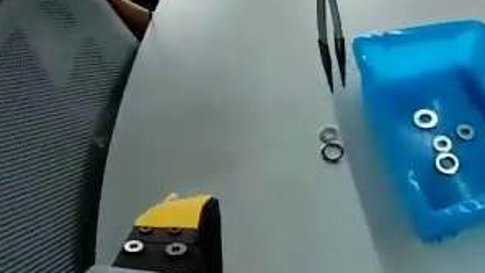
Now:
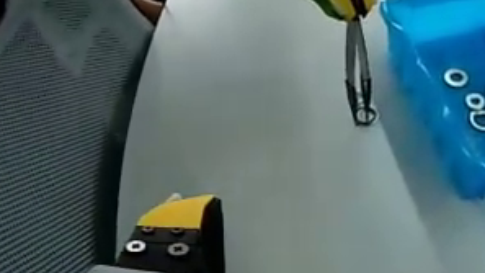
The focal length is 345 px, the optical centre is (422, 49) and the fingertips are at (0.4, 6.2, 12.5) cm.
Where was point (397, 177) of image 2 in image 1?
[360, 216]
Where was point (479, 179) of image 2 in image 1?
[436, 228]
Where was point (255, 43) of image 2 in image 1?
[237, 63]
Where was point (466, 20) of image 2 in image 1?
[439, 60]
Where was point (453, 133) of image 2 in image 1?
[415, 179]
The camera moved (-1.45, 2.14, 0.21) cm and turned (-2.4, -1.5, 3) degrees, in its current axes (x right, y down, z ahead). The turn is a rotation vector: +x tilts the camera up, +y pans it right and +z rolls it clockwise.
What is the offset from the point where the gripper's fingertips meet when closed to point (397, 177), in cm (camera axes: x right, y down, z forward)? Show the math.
In image 1: (360, 216)
Lens distortion: too large to triangulate
Depth ≈ 21.4 cm
Right of the camera ≈ -1.6 cm
Down from the camera ≈ 8.3 cm
From the fingertips = (right, down, depth) − fingertips = (-1.6, 8.3, 21.4) − (0.4, 6.2, 12.5) = (-2.0, 2.1, 8.9) cm
If I closed now, would that point be between the fingertips? no
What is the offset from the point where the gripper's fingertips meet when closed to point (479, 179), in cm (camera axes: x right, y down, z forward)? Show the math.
In image 1: (436, 228)
Lens distortion: too large to triangulate
Depth ≈ 17.3 cm
Right of the camera ≈ 3.0 cm
Down from the camera ≈ 6.9 cm
From the fingertips = (right, down, depth) − fingertips = (3.0, 6.9, 17.3) − (0.4, 6.2, 12.5) = (2.6, 0.7, 4.8) cm
If I closed now, would that point be between the fingertips? no
